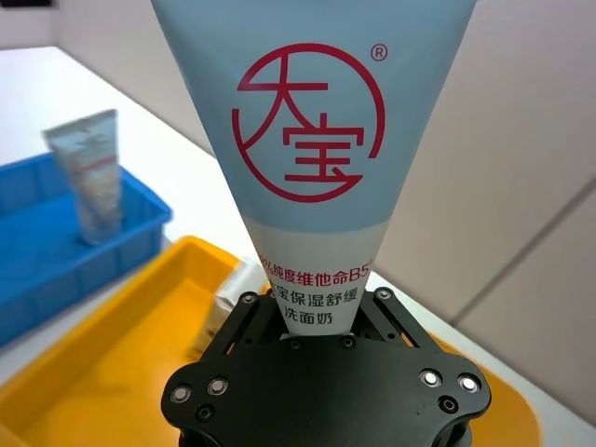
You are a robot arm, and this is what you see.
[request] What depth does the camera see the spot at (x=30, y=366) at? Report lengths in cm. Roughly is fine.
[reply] 30 centimeters
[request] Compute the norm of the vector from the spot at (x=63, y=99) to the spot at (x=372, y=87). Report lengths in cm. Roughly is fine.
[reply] 76 centimeters
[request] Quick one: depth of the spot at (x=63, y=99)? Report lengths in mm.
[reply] 662 millimeters
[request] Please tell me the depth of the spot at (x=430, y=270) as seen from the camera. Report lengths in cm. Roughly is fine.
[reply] 54 centimeters
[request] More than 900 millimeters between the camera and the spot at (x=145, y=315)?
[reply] No
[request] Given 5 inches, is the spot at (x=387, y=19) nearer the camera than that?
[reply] Yes
